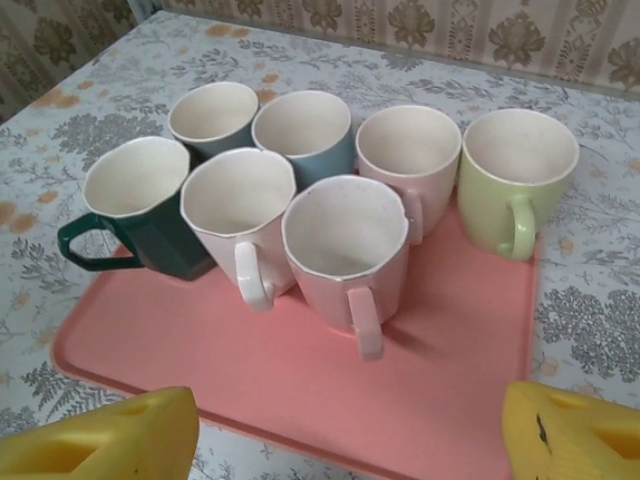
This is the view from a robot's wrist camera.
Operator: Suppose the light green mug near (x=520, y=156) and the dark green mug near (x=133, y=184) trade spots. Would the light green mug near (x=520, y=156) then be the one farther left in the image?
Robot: yes
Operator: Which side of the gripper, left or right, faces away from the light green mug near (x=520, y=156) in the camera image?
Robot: left
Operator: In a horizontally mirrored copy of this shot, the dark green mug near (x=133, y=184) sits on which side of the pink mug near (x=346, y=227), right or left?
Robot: right
